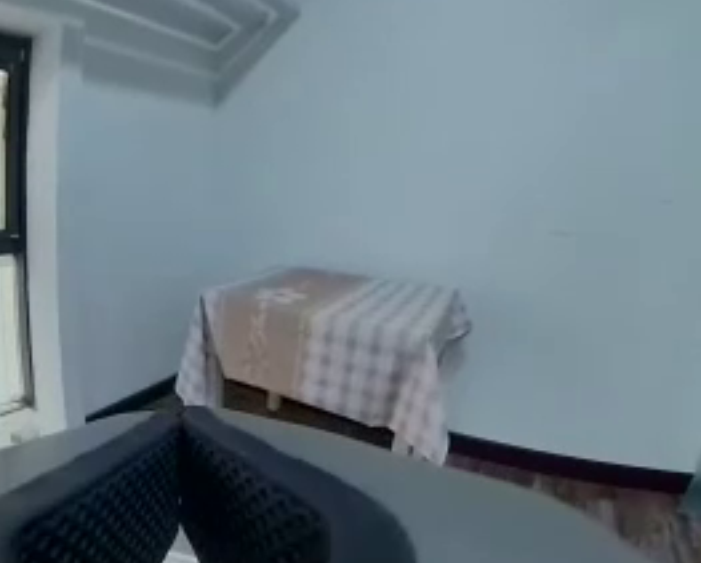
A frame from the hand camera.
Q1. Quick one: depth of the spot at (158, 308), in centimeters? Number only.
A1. 181.2

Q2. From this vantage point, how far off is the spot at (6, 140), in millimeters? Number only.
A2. 1124

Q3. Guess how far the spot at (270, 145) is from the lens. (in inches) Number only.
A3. 75.8

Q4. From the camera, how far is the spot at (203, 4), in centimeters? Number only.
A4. 149.7

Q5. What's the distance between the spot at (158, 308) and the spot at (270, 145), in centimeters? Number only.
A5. 99.1

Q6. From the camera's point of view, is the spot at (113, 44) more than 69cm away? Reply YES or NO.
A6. YES

